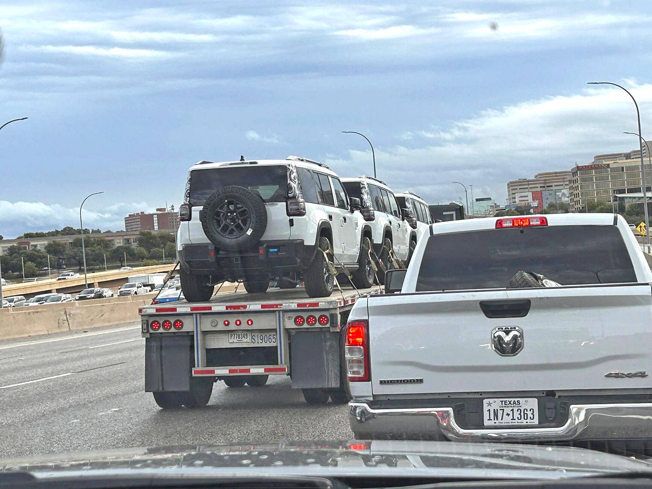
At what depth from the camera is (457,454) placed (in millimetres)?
2930

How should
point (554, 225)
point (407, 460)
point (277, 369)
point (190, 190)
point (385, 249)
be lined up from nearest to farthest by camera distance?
point (407, 460) < point (554, 225) < point (277, 369) < point (190, 190) < point (385, 249)

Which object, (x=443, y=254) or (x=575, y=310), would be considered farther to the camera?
(x=443, y=254)

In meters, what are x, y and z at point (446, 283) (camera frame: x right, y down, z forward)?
(0.93, 0.30, 6.22)

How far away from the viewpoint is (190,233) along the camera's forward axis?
10.8 meters

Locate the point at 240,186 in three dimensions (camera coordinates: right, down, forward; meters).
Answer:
(-1.11, -0.75, 10.48)

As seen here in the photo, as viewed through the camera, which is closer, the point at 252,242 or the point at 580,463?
the point at 580,463

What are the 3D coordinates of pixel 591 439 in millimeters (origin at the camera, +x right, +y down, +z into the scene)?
(1540, 1133, 4676)

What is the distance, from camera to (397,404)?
502 centimetres

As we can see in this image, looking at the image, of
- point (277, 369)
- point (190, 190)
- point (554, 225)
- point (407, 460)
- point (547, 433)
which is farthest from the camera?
point (190, 190)

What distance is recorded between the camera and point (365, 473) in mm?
2498

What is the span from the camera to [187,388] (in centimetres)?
909

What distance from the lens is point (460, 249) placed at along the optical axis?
6340mm

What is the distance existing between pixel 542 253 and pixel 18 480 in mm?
4572

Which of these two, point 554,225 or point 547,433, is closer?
point 547,433

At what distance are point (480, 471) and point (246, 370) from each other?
266 inches

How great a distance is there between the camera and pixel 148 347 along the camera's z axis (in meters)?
9.36

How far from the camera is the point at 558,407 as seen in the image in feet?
15.7

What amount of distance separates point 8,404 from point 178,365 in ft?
11.0

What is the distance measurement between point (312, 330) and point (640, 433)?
4850 mm

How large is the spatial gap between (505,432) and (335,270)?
671 centimetres

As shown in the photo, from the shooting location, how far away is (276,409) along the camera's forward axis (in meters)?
9.55

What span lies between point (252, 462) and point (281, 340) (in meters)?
6.35
